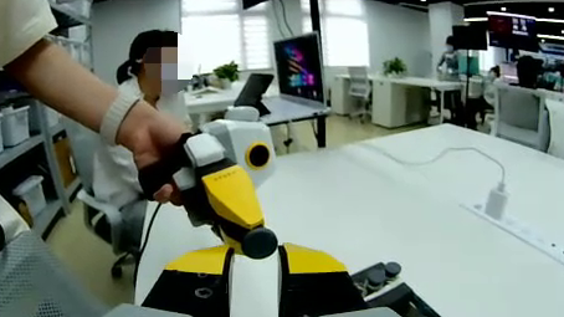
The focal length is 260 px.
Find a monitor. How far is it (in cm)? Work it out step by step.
Pixel: (300, 62)
Endpoints: (296, 37), (302, 97)
Apparent size = √((302 − 296)² + (97 − 37)²) = 60 px
Actual size ≈ 21.8 cm
Depth = focal length × actual size ÷ apparent size = 260 × 21.8 ÷ 60 = 94.5 cm
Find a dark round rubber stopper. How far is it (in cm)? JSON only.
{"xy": [260, 243], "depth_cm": 11.9}
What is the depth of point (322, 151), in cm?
77.3
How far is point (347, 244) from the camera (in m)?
0.348
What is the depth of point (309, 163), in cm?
67.8
